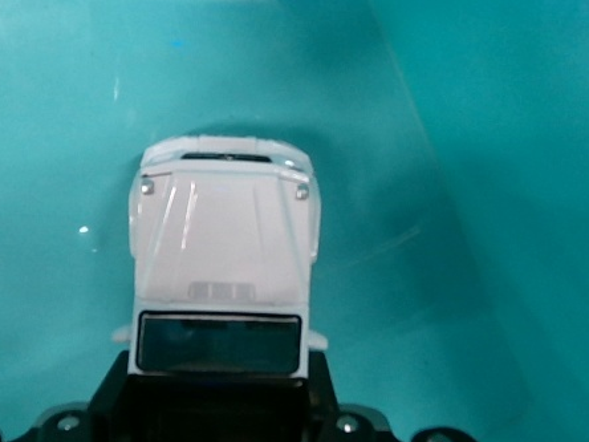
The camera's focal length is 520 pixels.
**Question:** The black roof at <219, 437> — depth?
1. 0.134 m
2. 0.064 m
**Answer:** 1

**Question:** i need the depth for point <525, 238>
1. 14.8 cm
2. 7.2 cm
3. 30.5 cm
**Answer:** 1

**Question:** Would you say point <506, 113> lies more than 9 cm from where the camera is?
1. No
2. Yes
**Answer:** 2

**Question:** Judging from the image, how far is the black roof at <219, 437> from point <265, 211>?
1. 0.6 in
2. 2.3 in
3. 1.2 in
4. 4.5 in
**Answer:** 2

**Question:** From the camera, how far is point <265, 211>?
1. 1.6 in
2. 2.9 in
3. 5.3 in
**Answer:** 3

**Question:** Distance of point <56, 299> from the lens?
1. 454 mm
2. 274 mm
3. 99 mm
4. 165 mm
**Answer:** 4

